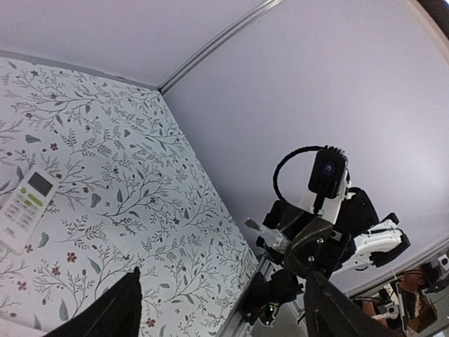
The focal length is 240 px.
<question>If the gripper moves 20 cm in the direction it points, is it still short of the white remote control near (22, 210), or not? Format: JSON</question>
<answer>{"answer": false}</answer>
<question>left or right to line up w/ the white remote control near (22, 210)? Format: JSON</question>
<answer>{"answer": "left"}</answer>
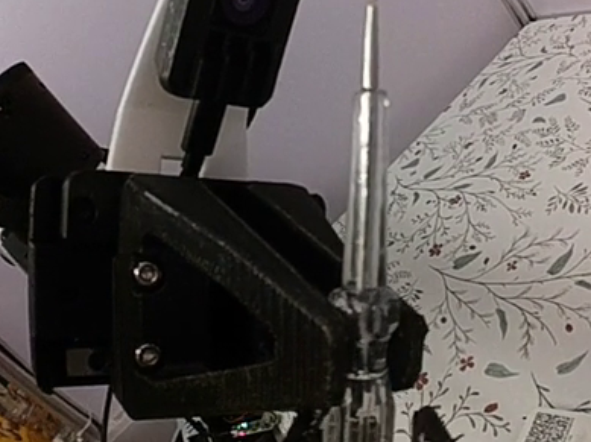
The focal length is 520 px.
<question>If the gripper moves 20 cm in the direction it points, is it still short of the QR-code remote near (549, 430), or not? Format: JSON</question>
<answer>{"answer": false}</answer>
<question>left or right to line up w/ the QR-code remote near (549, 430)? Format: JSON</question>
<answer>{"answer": "right"}</answer>
